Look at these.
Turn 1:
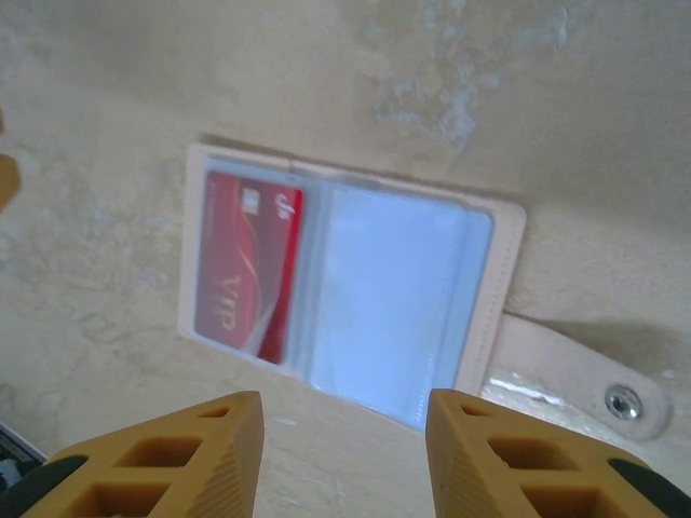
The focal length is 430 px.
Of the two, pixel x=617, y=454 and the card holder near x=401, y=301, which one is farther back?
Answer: card holder near x=401, y=301
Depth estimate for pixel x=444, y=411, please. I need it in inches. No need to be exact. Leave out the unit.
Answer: 3
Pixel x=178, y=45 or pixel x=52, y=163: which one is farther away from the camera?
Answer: pixel x=52, y=163
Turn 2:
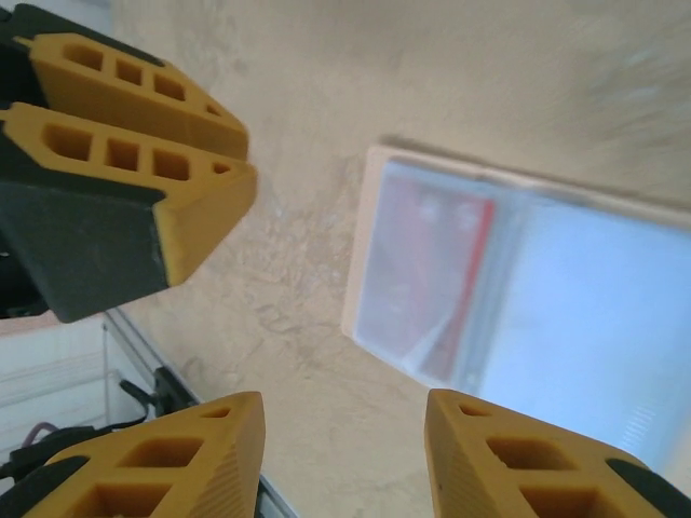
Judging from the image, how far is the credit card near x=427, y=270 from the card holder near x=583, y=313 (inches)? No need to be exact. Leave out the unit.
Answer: 3
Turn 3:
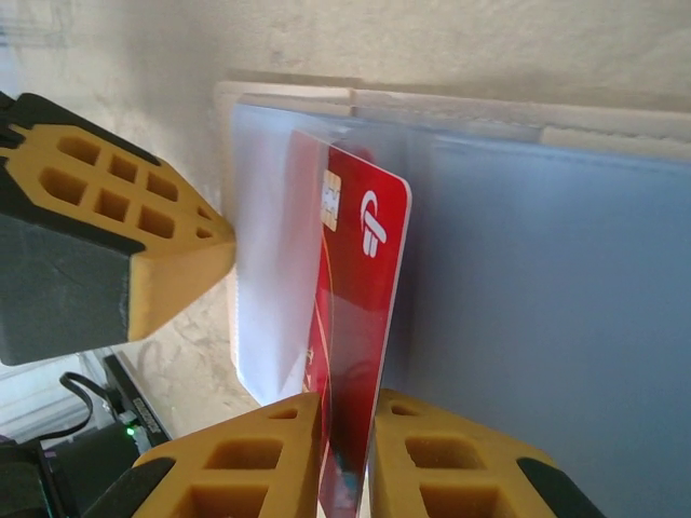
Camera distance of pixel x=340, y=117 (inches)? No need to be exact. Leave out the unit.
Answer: 4
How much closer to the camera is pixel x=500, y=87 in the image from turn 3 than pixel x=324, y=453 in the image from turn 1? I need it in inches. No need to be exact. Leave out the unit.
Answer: 6
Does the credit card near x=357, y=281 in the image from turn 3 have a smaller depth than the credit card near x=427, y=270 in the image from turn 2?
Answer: yes
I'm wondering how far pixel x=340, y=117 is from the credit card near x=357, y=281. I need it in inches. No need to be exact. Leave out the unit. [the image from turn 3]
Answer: 2
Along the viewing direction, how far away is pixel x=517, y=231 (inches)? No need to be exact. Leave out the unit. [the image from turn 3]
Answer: 3
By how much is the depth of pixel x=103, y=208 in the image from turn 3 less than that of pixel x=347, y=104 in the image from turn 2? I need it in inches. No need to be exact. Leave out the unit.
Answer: 4
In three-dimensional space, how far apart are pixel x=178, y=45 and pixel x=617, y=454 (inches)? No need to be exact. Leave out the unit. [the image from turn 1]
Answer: 9
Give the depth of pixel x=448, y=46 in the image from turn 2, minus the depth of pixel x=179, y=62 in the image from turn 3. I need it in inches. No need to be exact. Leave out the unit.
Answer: 1
